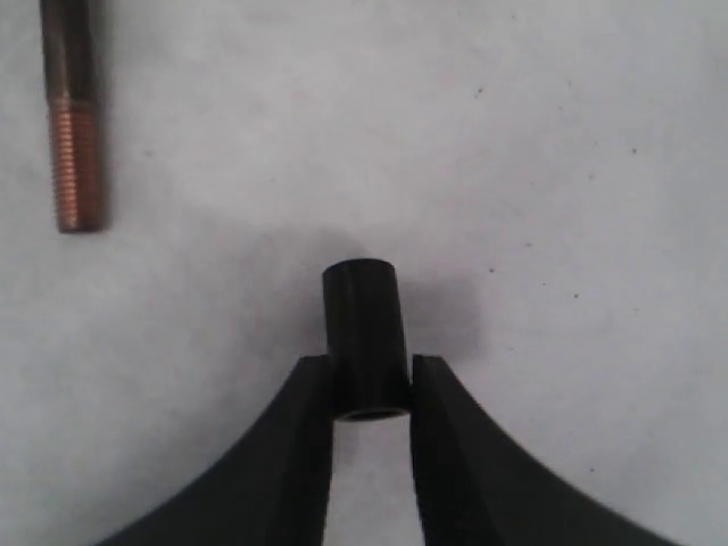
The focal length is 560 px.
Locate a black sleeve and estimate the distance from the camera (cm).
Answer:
[364, 330], 11.5 cm

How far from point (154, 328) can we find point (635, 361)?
13.8 cm

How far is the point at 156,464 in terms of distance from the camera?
12.8cm

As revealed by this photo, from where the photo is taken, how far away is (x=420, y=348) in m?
0.15

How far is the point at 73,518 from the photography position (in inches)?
4.79

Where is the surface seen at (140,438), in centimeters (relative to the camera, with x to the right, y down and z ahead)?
(-5.0, 4.3, 12.7)

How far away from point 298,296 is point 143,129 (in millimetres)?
54

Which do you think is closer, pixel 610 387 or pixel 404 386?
pixel 404 386

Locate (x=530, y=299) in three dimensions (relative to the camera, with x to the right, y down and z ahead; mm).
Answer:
(48, 15, 162)

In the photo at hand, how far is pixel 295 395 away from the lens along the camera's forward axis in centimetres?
9.7

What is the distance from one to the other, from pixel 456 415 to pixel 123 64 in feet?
0.36

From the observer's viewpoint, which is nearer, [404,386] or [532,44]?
[404,386]

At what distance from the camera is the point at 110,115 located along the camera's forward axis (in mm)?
132

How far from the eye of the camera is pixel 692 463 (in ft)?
0.58

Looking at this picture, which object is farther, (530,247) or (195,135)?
(530,247)

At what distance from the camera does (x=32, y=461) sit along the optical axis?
12.0 centimetres

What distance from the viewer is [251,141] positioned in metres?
0.14

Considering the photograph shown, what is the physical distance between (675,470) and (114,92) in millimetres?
190
